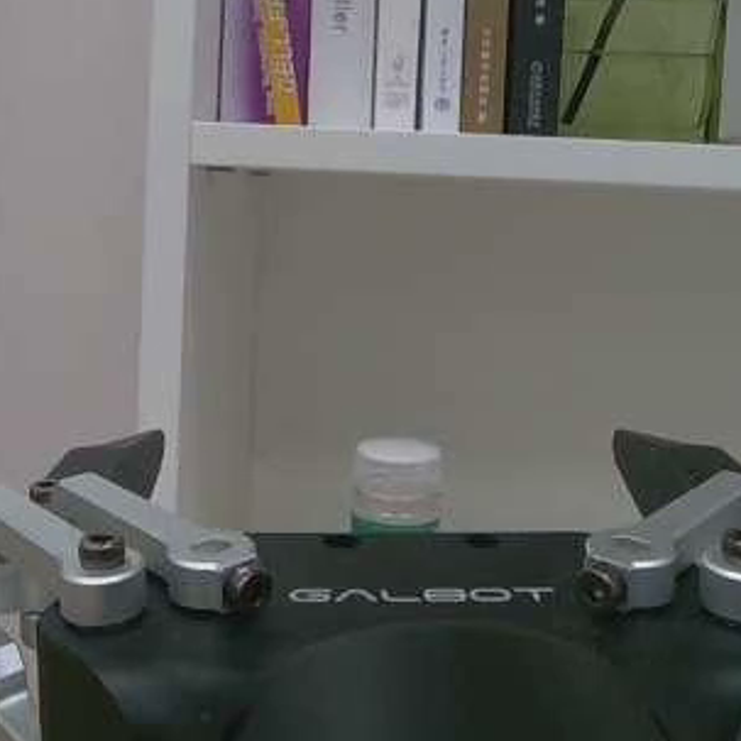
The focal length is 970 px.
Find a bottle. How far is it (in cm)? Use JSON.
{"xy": [399, 497], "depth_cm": 42.4}
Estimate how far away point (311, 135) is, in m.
0.41
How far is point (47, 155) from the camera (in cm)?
65.5
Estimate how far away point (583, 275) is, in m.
0.63
